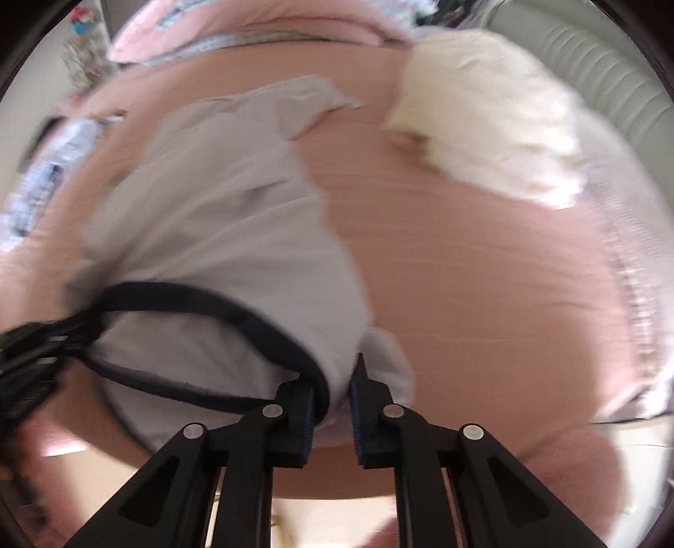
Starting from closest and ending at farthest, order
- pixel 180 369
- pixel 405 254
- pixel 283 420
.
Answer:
pixel 283 420 → pixel 180 369 → pixel 405 254

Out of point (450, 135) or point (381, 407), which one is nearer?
point (381, 407)

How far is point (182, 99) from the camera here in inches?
8.59

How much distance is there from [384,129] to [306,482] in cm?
25.7

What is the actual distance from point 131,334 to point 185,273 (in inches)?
2.07

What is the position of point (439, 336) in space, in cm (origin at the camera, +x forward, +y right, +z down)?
(12.3, 5.2, 2.2)

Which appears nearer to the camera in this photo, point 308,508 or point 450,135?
point 308,508

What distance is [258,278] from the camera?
11.3 cm

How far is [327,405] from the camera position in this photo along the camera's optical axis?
0.304 ft

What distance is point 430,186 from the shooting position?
166mm

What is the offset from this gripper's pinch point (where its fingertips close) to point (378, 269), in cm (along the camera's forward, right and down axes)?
(0.7, 2.1, -4.9)

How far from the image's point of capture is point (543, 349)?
12.2 cm

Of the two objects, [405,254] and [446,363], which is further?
[405,254]

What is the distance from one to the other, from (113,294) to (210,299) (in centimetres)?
7.4

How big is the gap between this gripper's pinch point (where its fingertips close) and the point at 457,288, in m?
0.08

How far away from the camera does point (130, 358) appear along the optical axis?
0.356 feet

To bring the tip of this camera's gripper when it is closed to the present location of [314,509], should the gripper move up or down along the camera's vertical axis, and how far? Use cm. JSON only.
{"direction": "down", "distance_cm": 6.2}

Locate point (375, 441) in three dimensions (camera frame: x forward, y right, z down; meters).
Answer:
(0.067, 0.012, 0.044)

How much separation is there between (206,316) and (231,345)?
0.061 ft

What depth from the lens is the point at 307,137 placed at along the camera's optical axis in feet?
0.59

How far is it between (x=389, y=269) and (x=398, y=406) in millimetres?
77

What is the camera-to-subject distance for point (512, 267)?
14.4 cm

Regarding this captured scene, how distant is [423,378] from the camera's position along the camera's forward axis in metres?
0.11

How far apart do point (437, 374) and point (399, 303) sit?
41mm

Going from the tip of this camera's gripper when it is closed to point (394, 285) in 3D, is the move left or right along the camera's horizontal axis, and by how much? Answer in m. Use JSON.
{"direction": "right", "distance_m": 0.029}

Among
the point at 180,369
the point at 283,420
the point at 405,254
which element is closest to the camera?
the point at 283,420

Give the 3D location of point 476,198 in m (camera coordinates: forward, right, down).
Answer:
(0.167, 0.106, -0.072)
